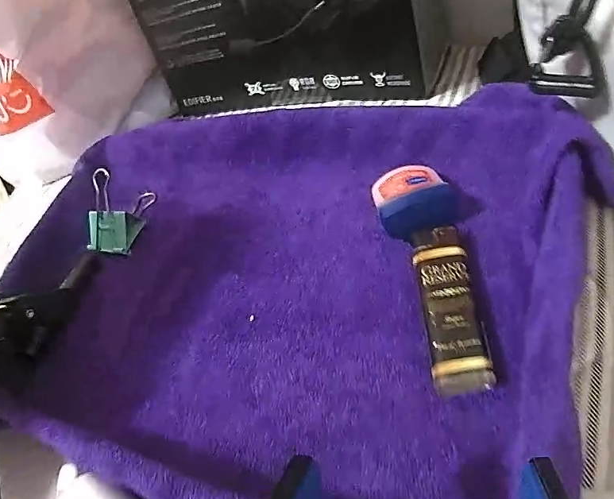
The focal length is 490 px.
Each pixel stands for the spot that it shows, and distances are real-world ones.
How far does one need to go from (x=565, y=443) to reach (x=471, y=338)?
0.060 metres

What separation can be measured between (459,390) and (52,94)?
1.178ft

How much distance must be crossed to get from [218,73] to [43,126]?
15.3cm

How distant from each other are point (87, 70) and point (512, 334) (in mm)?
358

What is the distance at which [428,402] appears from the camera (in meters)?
0.172

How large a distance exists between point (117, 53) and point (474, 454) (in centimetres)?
37.9

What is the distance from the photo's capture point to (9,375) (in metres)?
0.257

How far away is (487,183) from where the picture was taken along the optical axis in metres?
0.227

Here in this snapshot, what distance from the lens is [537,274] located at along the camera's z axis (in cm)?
17.3

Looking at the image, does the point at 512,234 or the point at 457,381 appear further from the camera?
the point at 512,234

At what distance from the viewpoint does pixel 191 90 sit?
1.260 ft

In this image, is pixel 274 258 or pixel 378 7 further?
pixel 378 7

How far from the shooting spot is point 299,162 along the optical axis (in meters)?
0.285

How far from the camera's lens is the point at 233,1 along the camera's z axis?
0.308 metres

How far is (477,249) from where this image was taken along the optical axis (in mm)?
211

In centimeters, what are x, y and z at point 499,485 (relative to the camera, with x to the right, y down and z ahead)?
(6.4, 7.9, 14.2)

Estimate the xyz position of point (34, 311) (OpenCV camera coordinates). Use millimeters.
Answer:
(-157, 26, 246)

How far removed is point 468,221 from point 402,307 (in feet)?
0.179

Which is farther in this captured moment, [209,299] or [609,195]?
[209,299]

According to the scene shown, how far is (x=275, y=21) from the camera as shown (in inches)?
12.25

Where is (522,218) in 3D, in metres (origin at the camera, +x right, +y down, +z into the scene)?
(0.097, -0.016, 0.209)

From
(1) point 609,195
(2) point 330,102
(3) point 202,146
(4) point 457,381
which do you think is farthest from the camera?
(2) point 330,102

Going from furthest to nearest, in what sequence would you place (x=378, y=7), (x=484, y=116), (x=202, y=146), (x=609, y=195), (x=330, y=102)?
1. (x=330, y=102)
2. (x=202, y=146)
3. (x=378, y=7)
4. (x=484, y=116)
5. (x=609, y=195)
